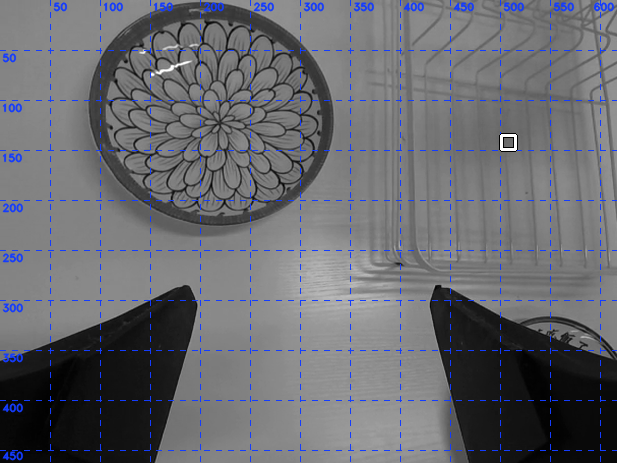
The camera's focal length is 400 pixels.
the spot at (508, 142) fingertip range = 38.3 centimetres
